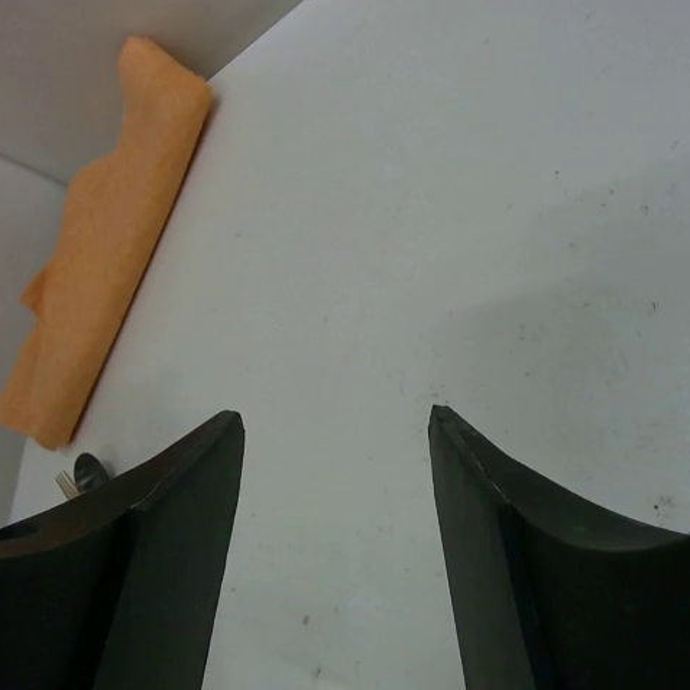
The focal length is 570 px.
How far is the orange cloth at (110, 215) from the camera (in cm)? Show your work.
True size ≈ 44.0 cm
Opposite edges: (23, 432), (174, 61)
Size in the image = √((174 − 23)² + (432 − 61)²) = 401 px
Depth = focal length × true size ÷ size in the image = 570 × 44.0 ÷ 401 = 62.5 cm
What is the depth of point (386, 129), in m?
0.372
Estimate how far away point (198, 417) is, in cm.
44.2
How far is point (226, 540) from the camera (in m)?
0.126
